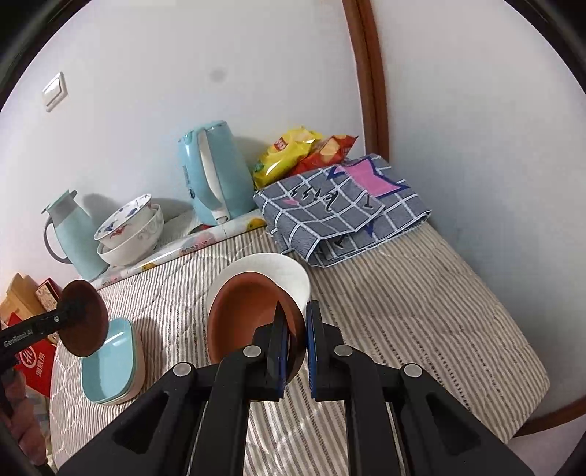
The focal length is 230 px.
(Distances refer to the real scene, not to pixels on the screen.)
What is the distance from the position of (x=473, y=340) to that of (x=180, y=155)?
0.583 metres

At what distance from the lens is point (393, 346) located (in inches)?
8.99

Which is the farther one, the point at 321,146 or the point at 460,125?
the point at 321,146

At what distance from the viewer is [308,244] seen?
29.8 centimetres

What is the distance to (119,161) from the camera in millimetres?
409

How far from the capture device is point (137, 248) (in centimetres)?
38.1

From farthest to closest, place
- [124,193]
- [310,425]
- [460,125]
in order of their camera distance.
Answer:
[124,193], [460,125], [310,425]

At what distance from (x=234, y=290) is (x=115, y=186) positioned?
0.582m

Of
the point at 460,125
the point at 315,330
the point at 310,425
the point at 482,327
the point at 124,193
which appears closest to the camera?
the point at 315,330

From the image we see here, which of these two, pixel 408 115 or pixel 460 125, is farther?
pixel 408 115

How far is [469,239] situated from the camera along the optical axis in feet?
1.255

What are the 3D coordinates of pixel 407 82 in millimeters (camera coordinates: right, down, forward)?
(250, -379, 364)

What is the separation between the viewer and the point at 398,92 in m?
0.410

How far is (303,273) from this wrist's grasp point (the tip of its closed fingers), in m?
0.128

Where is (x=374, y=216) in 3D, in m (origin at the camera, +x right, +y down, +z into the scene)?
(0.125, -0.054, 0.350)

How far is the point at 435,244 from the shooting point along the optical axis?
1.071ft

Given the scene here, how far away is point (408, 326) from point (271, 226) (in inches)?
10.25

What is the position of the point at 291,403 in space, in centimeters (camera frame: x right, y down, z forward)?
(-0.7, 16.6, 20.2)

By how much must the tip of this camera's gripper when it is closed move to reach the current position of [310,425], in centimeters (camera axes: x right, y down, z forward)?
(1.2, 14.6, 5.1)

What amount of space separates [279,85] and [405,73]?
0.302m

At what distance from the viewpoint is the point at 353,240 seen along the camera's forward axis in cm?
35.2

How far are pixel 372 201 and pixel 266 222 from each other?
0.197 metres

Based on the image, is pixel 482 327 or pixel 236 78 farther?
pixel 236 78

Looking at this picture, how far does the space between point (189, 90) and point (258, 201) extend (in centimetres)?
33.5

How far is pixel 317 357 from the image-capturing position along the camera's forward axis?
0.077 meters

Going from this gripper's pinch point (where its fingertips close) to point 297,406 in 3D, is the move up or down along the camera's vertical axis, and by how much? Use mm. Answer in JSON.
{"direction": "down", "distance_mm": 132}

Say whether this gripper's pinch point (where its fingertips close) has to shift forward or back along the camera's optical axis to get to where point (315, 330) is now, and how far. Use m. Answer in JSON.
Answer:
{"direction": "back", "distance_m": 0.037}
